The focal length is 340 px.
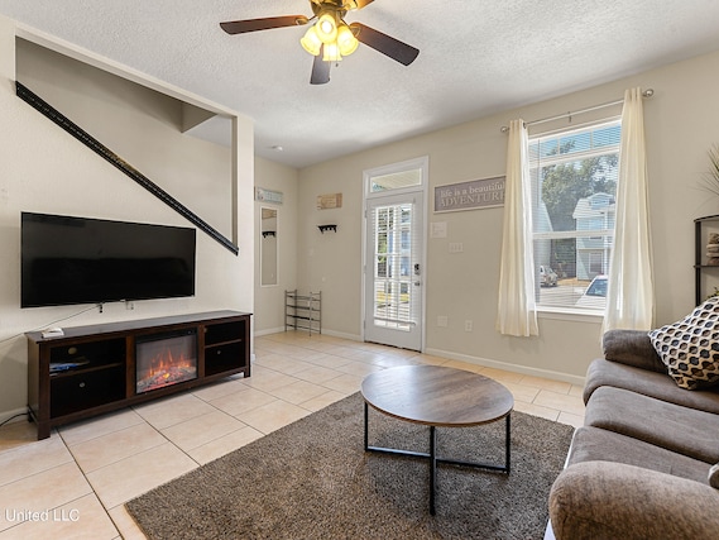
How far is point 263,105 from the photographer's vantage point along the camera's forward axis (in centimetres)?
347

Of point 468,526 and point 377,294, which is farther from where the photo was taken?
point 377,294

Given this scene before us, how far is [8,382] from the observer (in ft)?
7.94

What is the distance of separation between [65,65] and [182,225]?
1.80 metres

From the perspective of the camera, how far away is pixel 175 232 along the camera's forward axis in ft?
10.3

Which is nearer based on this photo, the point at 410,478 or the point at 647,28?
the point at 410,478

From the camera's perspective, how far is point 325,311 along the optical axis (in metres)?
5.32

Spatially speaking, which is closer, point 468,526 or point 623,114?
point 468,526

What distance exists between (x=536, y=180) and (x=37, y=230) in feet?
13.4

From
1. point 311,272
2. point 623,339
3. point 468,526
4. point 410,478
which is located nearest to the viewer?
point 468,526

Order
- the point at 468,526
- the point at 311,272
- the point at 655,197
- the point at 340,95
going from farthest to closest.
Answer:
the point at 311,272
the point at 340,95
the point at 655,197
the point at 468,526

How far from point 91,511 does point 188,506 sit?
0.42 meters

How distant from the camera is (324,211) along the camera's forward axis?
5280mm

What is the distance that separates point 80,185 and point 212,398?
77.6 inches

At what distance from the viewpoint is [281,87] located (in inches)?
123

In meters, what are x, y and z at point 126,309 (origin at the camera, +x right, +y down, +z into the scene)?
(-1.96, 0.33, 2.96)

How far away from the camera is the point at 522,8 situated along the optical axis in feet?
6.82

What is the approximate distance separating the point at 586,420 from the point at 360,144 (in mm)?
3995

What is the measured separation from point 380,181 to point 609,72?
262cm

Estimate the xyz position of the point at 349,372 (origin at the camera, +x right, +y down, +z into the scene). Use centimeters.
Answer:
(-10, 104, 346)

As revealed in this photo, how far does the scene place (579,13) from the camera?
2097mm

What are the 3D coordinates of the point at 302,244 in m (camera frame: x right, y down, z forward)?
(-0.92, -0.41, 5.62)

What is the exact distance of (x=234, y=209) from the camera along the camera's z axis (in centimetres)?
370
